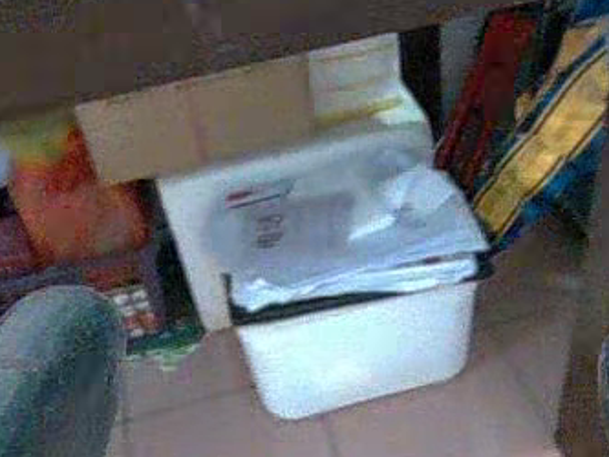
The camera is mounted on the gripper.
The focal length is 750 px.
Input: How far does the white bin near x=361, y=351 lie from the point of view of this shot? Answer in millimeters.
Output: 932 mm
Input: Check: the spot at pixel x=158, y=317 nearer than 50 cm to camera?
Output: no
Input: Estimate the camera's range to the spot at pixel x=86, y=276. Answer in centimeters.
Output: 107.2 cm
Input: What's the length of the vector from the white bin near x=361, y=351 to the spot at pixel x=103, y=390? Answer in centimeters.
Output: 85.6 cm
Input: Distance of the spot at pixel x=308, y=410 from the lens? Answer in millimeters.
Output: 990 mm
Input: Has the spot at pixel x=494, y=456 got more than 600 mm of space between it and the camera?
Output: yes
